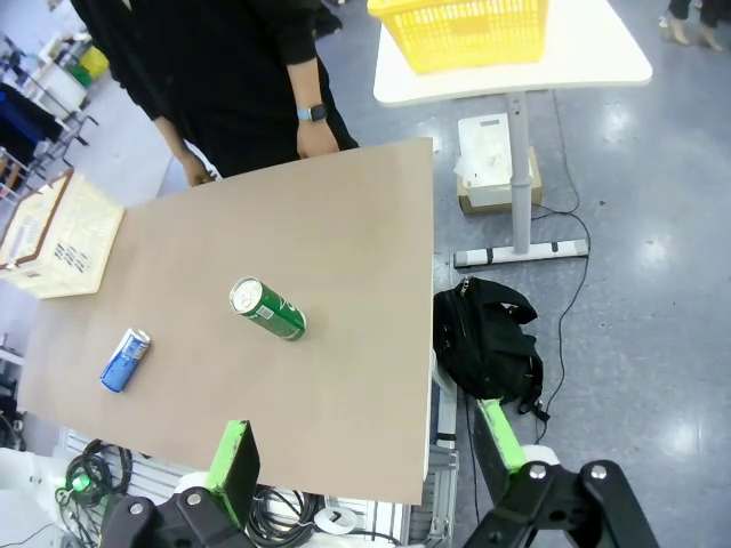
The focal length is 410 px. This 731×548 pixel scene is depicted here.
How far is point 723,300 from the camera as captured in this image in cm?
113.7

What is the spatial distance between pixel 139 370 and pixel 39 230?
0.692 meters

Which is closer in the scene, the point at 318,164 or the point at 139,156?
the point at 318,164

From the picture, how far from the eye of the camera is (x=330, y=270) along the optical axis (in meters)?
0.671

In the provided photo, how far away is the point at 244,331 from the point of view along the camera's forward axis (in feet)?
2.226

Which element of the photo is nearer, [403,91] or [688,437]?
[403,91]

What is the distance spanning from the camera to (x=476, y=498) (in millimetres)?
1187

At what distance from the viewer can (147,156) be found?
9.398 feet

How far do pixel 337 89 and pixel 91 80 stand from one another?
538.7 cm

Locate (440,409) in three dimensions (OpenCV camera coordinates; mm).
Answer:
(223, 400, 1243)

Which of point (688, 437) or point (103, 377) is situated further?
point (688, 437)

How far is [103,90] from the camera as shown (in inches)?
173.26

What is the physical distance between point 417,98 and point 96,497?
1.203m

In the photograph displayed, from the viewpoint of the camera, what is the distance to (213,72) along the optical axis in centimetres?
74.9

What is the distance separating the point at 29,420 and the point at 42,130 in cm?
365.3

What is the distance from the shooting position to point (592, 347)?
1.280 metres

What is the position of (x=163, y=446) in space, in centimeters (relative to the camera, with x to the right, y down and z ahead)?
(-37.2, 29.7, 63.9)

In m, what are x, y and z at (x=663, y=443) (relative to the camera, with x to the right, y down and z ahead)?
(0.978, 0.537, 1.048)

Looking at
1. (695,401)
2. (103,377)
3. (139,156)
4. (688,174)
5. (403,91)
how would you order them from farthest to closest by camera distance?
(139,156), (688,174), (695,401), (403,91), (103,377)

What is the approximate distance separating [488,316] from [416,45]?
2.355ft

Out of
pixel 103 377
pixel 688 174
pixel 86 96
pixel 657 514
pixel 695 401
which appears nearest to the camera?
pixel 103 377

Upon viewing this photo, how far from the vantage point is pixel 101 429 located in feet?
2.320

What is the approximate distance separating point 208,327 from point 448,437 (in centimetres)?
85.4
